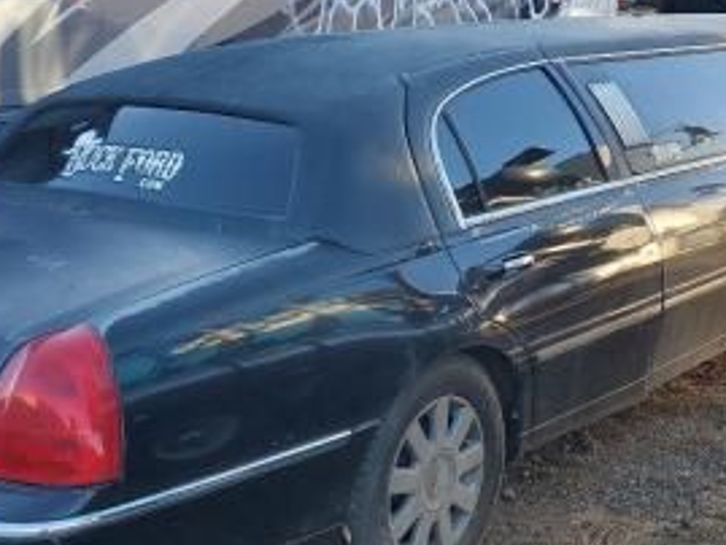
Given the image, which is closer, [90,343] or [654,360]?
[90,343]

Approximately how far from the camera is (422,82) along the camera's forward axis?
13.4 feet

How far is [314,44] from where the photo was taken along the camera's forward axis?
452 centimetres

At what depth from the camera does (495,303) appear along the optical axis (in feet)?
12.8

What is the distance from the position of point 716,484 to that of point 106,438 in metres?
2.51

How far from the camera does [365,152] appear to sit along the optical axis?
12.4 ft

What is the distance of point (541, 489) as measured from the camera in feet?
15.3

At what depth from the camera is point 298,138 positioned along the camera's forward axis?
3.80 meters

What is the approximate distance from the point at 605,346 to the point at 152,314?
1.81 m

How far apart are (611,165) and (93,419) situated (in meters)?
2.24

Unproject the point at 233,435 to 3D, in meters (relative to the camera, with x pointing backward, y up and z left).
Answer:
(-3.18, -0.37, 0.29)

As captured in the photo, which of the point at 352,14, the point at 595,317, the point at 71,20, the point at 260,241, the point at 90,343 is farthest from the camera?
the point at 352,14

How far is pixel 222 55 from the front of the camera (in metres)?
4.50

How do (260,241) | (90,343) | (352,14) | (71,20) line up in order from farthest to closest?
(352,14) > (71,20) > (260,241) > (90,343)

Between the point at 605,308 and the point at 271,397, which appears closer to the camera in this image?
the point at 271,397

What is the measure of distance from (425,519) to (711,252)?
1.75 meters

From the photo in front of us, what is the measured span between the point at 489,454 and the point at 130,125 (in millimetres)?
1433

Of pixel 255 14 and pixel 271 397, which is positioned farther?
pixel 255 14

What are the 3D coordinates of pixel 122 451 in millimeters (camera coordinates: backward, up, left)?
(-2977, -383, 512)

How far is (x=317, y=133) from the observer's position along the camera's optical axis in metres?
3.79

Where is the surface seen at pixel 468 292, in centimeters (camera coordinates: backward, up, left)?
(-382, -6, -29)

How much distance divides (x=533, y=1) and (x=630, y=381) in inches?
240

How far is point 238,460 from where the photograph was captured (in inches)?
126
